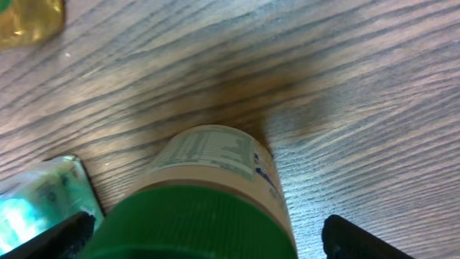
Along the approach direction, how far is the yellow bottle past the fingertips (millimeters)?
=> 35 mm
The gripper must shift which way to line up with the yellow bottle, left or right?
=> left
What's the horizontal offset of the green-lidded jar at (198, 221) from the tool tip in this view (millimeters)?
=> 3 mm to the left
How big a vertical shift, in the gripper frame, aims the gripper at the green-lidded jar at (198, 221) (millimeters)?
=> 32 mm up
